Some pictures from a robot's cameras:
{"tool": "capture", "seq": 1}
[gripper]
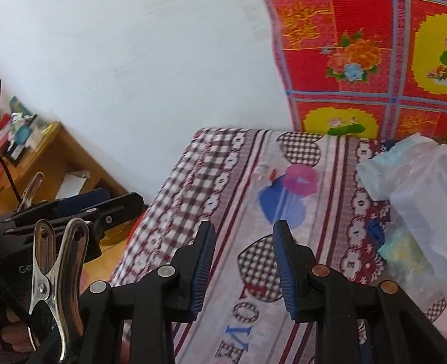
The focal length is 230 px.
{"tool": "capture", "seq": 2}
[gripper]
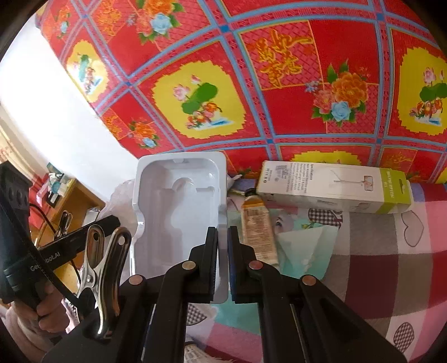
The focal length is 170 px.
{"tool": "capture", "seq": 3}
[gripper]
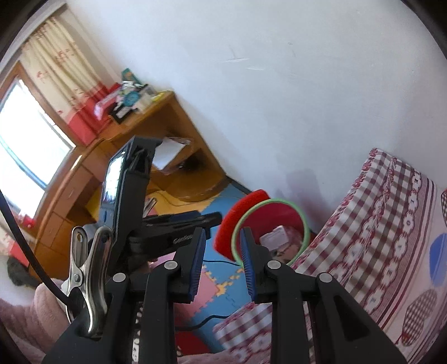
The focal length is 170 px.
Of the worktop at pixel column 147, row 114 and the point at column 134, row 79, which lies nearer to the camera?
The worktop at pixel column 147, row 114 is nearer the lens.

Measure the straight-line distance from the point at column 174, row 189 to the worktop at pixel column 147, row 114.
About 752 mm apart.

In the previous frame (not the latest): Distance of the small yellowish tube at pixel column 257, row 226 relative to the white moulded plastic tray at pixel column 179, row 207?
Roughly 104 mm in a straight line.

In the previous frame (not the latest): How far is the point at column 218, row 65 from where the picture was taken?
Around 142 mm.

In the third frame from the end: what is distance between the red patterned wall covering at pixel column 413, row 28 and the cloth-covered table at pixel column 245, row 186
The distance is about 294 mm.

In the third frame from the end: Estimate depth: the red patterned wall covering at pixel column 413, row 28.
Depth: 130 mm.

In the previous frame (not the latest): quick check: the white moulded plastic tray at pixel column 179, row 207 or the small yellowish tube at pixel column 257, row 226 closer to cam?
The white moulded plastic tray is closer to the camera.

